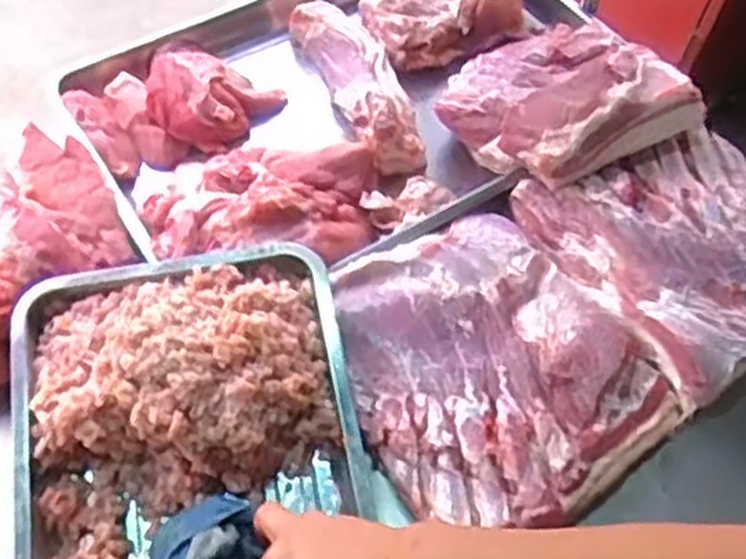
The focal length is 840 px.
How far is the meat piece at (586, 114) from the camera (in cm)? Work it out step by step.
Opposite edges: (471, 155), (674, 66)
Actual span ≈ 22.9 cm
Apparent span = √((674 - 471)² + (155 - 66)²) = 222 px
Depth = focal length · actual span / apparent span = 840 · 22.9 / 222 = 86.6 cm
